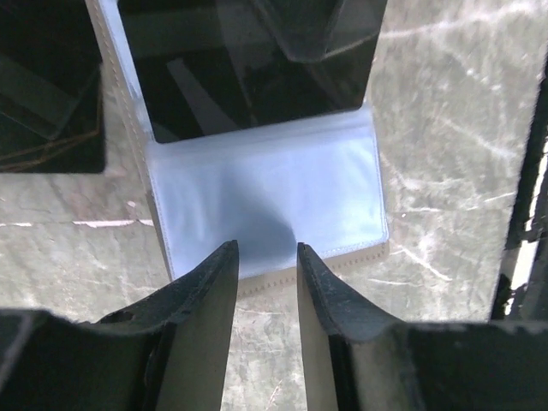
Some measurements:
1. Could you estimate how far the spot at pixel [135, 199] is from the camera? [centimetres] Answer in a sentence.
The depth of the spot at pixel [135, 199] is 16.2 cm.
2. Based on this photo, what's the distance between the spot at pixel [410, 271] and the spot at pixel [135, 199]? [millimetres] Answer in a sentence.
The vector from the spot at pixel [410, 271] to the spot at pixel [135, 199] has a length of 143 mm.
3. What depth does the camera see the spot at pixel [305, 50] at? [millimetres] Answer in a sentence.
Along the camera's viewing axis, the spot at pixel [305, 50] is 122 mm out.
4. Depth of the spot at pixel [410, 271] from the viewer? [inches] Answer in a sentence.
The distance from the camera to the spot at pixel [410, 271] is 7.7 in.
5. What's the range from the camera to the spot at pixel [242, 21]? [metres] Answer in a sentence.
In this image, the depth of the spot at pixel [242, 21] is roughly 0.112 m.
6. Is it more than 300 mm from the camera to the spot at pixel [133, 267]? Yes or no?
no
